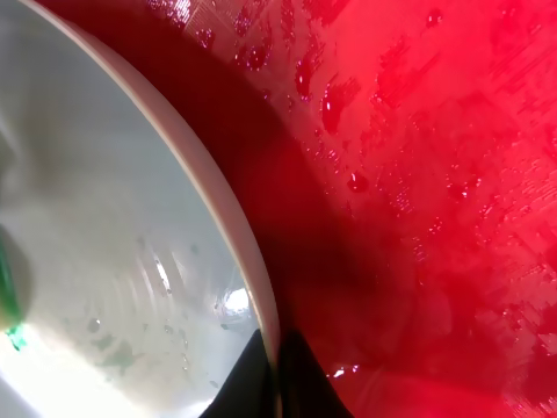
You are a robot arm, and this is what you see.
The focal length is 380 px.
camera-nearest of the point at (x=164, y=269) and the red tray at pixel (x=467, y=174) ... red tray at pixel (x=467, y=174)
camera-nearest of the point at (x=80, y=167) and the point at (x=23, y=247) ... point at (x=80, y=167)
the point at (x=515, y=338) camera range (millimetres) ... 76
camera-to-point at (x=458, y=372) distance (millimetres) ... 84
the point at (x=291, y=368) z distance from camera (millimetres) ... 71
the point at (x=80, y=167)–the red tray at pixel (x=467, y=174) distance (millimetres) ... 94
